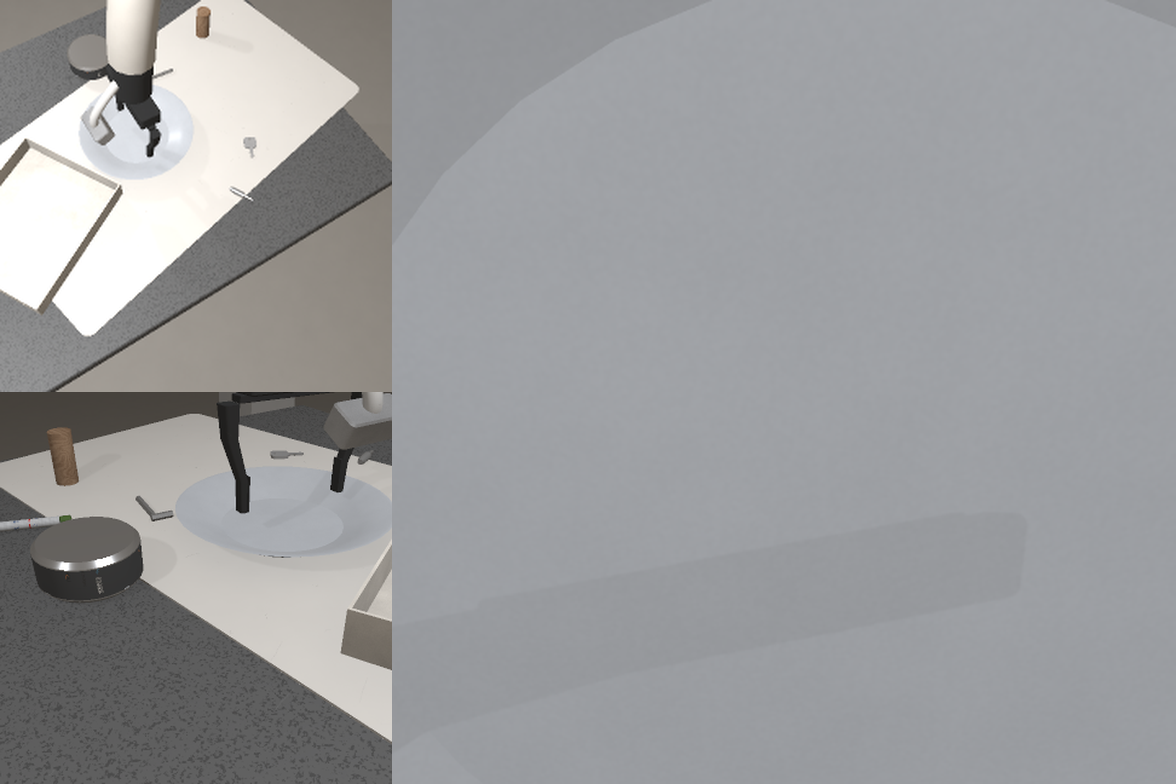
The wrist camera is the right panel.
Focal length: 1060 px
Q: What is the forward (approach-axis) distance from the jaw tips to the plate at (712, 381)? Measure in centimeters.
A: Still 2.3 cm.
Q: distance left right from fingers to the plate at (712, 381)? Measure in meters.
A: About 0.011 m to the left, I think.
